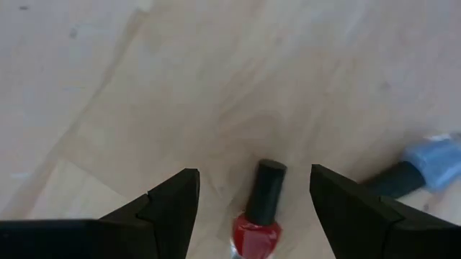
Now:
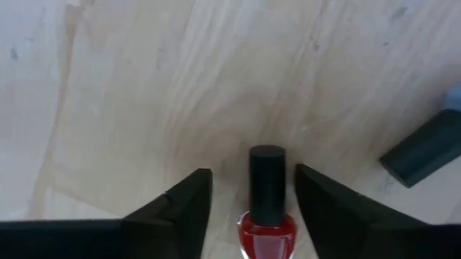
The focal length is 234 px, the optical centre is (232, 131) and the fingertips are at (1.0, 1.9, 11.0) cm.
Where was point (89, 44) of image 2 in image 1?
[144, 44]
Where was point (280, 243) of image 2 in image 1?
[266, 240]
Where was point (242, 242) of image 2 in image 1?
[233, 234]
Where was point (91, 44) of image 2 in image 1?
[146, 45]
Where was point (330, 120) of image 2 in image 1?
[322, 151]
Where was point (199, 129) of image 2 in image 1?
[219, 136]
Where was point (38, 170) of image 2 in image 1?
[59, 141]
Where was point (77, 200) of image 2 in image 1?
[88, 174]
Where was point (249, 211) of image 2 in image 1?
[244, 212]
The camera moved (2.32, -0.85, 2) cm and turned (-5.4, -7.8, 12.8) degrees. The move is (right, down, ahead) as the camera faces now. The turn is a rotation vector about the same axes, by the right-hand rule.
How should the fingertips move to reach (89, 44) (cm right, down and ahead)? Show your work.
In image 1: (144, 44)
Lens distortion: small
Without the rotation = (144, 44) rotated by (5.4, 7.8, -12.8) degrees = (157, 41)
Parallax in x = 157 − 89 = 68 px
Pixels from centre = 157 − 232 = -75 px
Depth = (focal length × move right − pixels from centre × move ahead) ÷ parallax = (234 × 2.32 − (-75) × 2) ÷ 68 = (542.88 − (-150)) ÷ 68 = 692.88 ÷ 68 = 10.2 cm
Right of the camera = (x − centre x) × depth ÷ focal length = (89 − 232) × 10.2 ÷ 234 = -6.2 cm
Down from the camera = (y − centre y) × depth ÷ focal length = (44 − 131) × 10.2 ÷ 234 = -3.8 cm
From the fingertips = (right, down, depth) − fingertips = (-6.2, -3.8, 10.2) − (1.0, 1.9, 11.0) = (-7.2, -5.7, -0.8) cm
Would the fingertips close on that exact spot? no
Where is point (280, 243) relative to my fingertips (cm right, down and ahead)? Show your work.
In image 1: (266, 240)
Lens distortion: small
Without the rotation = (266, 240) rotated by (5.4, 7.8, -12.8) degrees = (318, 204)
Parallax in y = 204 − 243 = -39 px
Pixels from centre = 204 − 131 = 73 px
Depth = (focal length × move down − pixels from centre × move ahead) ÷ parallax = (234 × (-0.85) − 73 × 2) ÷ (-39) = (-198.9 − 146) ÷ (-39) = -344.9 ÷ (-39) = 8.8 cm
Right of the camera = (x − centre x) × depth ÷ focal length = (280 − 232) × 8.8 ÷ 234 = 1.8 cm
Down from the camera = (y − centre y) × depth ÷ focal length = (243 − 131) × 8.8 ÷ 234 = 4.2 cm
From the fingertips = (right, down, depth) − fingertips = (1.8, 4.2, 8.8) − (1.0, 1.9, 11.0) = (0.8, 2.3, -2.2) cm
Would the fingertips close on that exact spot? maybe
